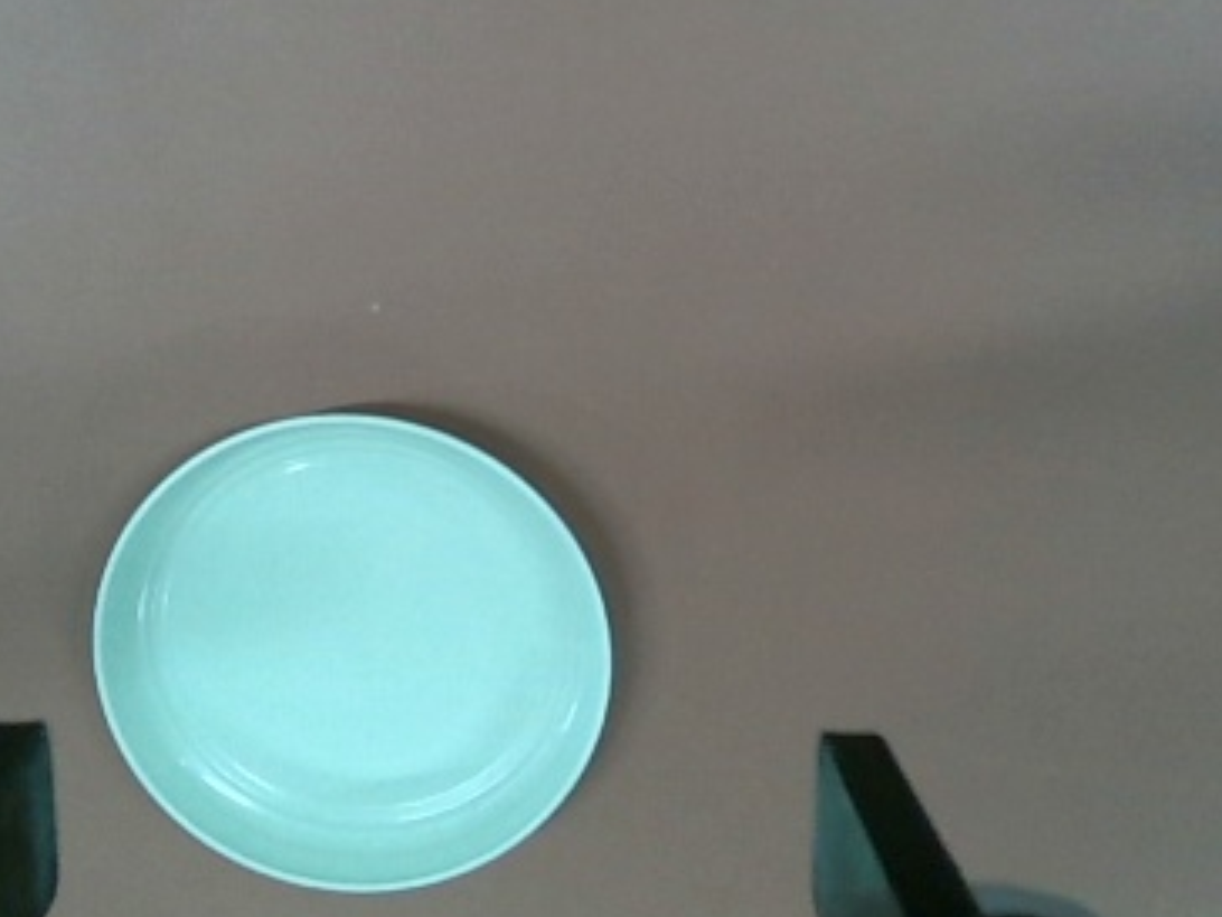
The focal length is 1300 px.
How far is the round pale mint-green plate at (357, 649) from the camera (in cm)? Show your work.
Real span ≈ 19.8 cm
Edge pixels: (95, 653), (609, 653)
Span in pixels = 609 - 95 = 514 px
Distance = focal length * real span / span in pixels = 1300 * 19.8 / 514 = 50.1 cm
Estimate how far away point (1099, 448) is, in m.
0.486
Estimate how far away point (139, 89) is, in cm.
47.6
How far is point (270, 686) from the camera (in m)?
0.518
